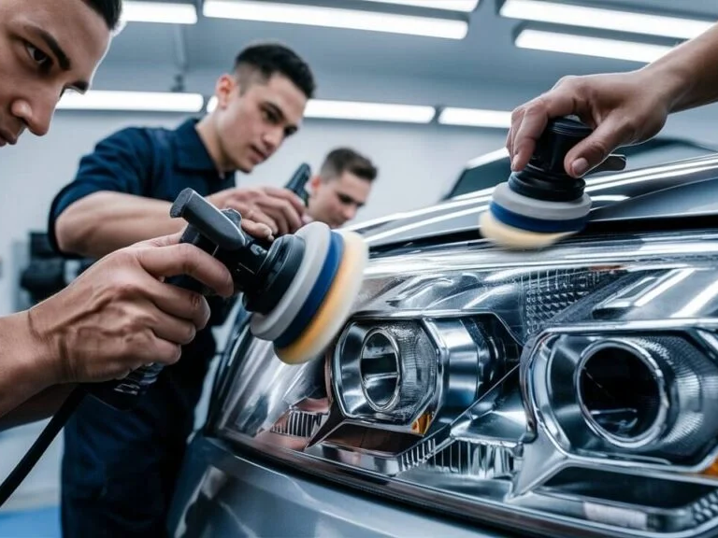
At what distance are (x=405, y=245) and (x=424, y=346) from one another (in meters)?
0.13

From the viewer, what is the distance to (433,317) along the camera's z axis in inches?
18.8

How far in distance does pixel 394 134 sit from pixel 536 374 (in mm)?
4971

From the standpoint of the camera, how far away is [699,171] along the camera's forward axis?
452mm

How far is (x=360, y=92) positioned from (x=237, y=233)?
14.1 feet

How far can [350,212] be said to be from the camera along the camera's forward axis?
10.6 ft

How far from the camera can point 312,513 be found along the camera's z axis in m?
0.49

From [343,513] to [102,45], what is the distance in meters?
0.87

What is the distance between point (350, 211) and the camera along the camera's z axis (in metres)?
3.22

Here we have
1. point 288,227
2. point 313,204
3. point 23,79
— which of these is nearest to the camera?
point 23,79

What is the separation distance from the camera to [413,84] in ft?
15.5

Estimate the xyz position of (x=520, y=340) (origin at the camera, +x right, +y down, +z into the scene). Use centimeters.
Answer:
(12, 5, 44)

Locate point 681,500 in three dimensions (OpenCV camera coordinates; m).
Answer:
(0.19, 0.14, 0.35)

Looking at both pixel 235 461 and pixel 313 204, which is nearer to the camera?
pixel 235 461

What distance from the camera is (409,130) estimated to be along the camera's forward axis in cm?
522

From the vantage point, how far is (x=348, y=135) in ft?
16.6

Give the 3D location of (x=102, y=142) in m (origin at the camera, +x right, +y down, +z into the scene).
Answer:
(-0.61, -0.30, 1.36)

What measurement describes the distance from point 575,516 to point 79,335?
1.55 ft

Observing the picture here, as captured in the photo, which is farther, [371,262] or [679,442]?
[371,262]

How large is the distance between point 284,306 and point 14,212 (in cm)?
384

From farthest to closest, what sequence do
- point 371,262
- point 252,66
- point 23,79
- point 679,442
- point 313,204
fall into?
point 313,204 > point 252,66 > point 23,79 > point 371,262 > point 679,442

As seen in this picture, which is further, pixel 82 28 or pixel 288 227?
pixel 288 227

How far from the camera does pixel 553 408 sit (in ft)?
1.34
